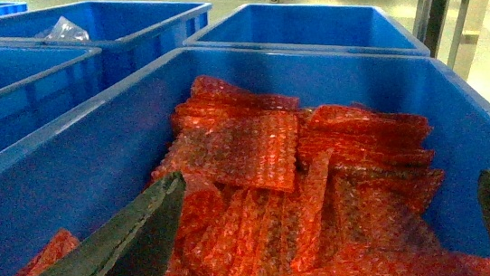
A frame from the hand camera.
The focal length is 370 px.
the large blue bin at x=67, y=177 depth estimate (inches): 10
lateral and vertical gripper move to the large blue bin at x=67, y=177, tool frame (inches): left by 7, then down by 4
